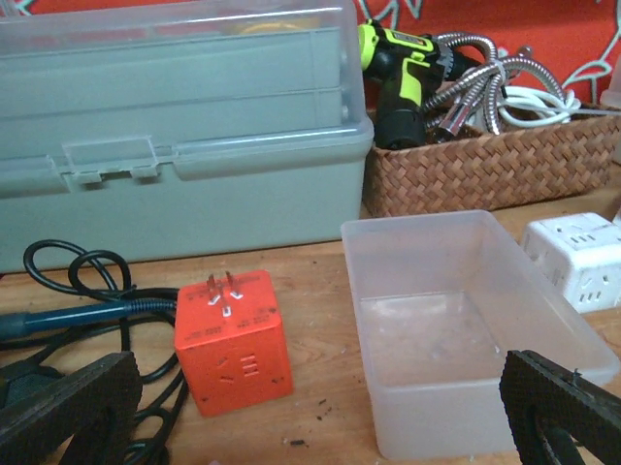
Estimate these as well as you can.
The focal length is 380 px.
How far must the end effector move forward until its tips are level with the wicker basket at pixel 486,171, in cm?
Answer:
29.5 cm.
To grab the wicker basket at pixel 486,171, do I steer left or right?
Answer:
Right.
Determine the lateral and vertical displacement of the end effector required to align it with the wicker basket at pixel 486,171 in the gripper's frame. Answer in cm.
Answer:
Right 16.4 cm, down 3.1 cm.
